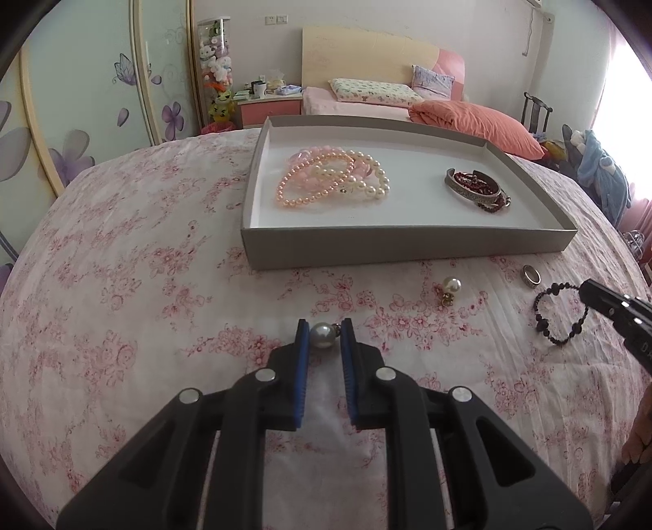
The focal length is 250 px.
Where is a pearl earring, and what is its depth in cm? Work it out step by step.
Pixel: (323, 334)
Opposite edges: (324, 322), (324, 348)
Span in the image = 348 − 322 = 26 px
True span ≈ 1.3 cm
Distance = focal length × true span ÷ span in the image = 250 × 1.3 ÷ 26 = 12.5 cm
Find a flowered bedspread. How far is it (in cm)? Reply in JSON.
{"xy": [122, 285], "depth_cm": 13.9}
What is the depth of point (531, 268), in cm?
16.7
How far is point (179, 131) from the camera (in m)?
1.361
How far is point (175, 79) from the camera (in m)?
1.127
